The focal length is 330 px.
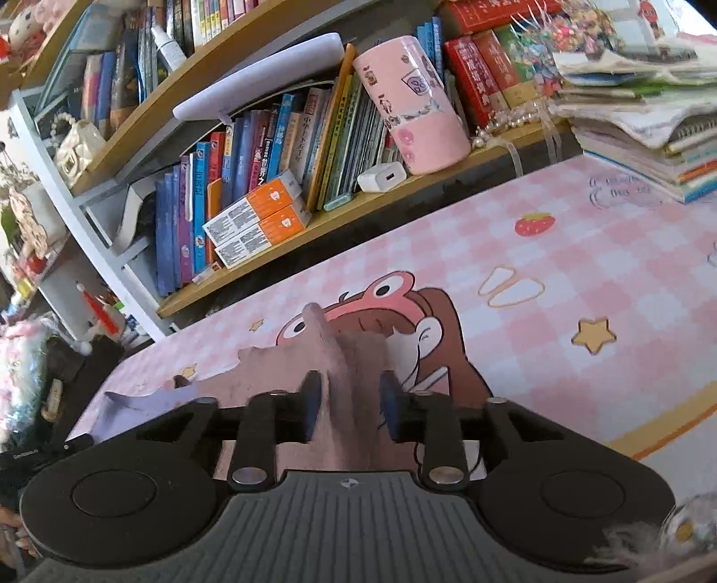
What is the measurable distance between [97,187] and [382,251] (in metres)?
0.553

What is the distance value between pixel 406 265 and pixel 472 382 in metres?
0.161

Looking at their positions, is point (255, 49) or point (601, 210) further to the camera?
point (255, 49)

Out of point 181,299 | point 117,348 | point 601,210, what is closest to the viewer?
point 601,210

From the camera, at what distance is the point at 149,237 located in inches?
23.17

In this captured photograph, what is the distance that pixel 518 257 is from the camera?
0.228 m

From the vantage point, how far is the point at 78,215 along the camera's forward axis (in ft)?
1.425

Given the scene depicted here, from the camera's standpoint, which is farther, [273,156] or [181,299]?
[181,299]

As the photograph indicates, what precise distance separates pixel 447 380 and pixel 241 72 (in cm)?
35.8

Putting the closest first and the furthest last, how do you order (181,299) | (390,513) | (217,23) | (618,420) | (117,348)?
(390,513) → (618,420) → (217,23) → (181,299) → (117,348)

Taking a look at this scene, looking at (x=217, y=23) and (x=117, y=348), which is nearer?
(x=217, y=23)

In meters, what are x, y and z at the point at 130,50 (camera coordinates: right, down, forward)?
(-0.356, -0.409, 0.347)

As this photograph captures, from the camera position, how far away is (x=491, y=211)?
0.998 feet

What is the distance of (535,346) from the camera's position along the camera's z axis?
16.0 cm

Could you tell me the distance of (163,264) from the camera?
571mm

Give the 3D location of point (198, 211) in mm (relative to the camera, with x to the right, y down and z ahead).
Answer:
(-245, -144, 506)

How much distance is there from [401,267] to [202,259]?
0.392m

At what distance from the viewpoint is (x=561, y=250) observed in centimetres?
20.5

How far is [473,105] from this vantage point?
14.57 inches

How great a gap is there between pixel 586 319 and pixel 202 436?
0.187 meters

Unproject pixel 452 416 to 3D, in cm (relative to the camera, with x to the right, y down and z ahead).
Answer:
(2.8, 3.1, 8.1)

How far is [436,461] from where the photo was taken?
6.0 centimetres

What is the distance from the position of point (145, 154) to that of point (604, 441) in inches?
27.77
